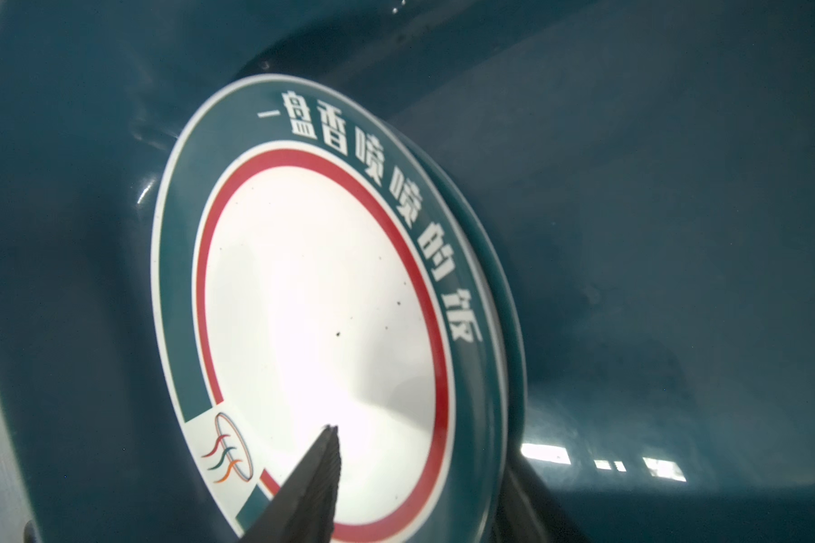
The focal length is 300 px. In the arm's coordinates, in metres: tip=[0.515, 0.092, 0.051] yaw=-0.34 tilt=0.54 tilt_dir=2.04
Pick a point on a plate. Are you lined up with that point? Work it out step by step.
Plate: at (324, 315)
Going straight down, the gripper lands at: (420, 441)
Gap right in the image ≈ -0.044 m
Gap up in the image ≈ 0.032 m
Image right, in the arm's axes = (cos(yaw), sin(yaw)) = (cos(-0.34), sin(-0.34)) = (0.943, -0.333)
Image up, in the arm's axes = (-sin(yaw), cos(yaw)) = (0.333, 0.943)
Move = gap right × image right + gap up × image up = -0.044 × (0.943, -0.333) + 0.032 × (0.333, 0.943) = (-0.031, 0.045) m
Target = tip + move = (0.515, 0.092) + (-0.031, 0.045) = (0.484, 0.137) m
Distance to move = √((-0.031)² + 0.045²) = 0.055 m
Lined up (within 0.02 m)? 0.055 ≥ 0.02, so no
